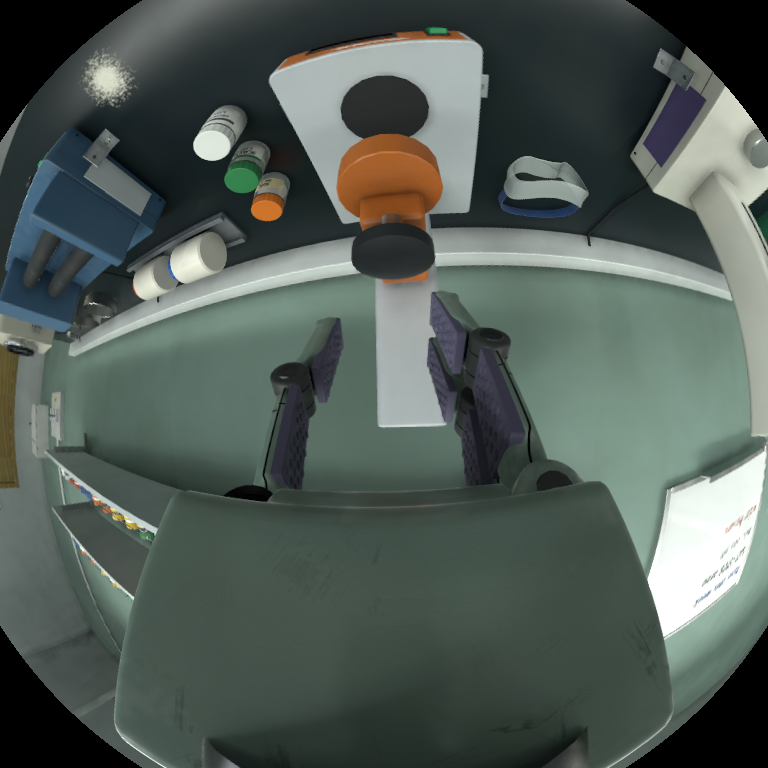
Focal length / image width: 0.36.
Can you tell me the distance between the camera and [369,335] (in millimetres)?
589

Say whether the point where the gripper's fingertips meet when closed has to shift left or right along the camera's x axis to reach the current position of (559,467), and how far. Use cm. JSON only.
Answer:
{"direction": "right", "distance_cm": 3.3}

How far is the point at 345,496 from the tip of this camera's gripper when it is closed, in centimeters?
9.3

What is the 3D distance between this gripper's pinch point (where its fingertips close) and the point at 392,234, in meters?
0.070

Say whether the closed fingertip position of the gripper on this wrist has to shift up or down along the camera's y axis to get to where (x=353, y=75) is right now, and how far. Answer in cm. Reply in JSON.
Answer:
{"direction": "up", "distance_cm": 29.7}

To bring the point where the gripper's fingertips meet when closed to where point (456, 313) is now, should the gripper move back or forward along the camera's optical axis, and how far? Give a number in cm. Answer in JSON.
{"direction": "back", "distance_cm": 2.5}

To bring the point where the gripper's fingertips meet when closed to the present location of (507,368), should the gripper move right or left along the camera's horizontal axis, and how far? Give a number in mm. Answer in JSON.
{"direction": "right", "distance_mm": 38}

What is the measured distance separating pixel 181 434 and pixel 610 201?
1250 mm

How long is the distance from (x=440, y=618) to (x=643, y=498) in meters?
0.808

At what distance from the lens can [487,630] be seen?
0.022 metres

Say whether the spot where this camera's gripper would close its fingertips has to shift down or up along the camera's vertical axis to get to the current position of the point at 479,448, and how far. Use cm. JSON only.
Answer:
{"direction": "down", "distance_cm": 3.8}

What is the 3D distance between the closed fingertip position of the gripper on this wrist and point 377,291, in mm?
180

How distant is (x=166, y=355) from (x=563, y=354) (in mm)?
1137

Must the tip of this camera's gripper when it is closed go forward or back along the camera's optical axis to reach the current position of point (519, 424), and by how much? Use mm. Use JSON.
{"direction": "back", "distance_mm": 74}

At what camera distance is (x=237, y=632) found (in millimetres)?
21

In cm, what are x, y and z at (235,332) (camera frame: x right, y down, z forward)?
(-40.2, -13.9, 65.6)

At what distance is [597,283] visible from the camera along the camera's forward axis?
0.510m

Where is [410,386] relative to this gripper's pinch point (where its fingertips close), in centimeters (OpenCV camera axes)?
(2.5, 2.0, 13.9)

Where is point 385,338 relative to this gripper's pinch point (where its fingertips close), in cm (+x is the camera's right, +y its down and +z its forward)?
(0.1, -2.9, 14.9)

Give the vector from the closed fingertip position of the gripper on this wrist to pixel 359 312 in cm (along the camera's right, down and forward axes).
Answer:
(-5.6, -14.3, 47.1)
